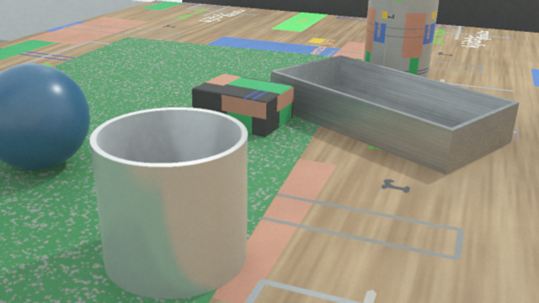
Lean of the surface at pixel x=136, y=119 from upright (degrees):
0 deg
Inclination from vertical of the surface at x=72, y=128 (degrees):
0 deg
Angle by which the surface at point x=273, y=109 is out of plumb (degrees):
0 deg
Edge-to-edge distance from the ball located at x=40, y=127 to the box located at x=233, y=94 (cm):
8 cm
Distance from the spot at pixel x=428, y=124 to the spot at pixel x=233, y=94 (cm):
12 cm
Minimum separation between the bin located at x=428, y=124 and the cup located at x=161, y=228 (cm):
13 cm
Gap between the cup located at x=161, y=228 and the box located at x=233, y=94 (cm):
11 cm
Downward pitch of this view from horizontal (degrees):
24 deg
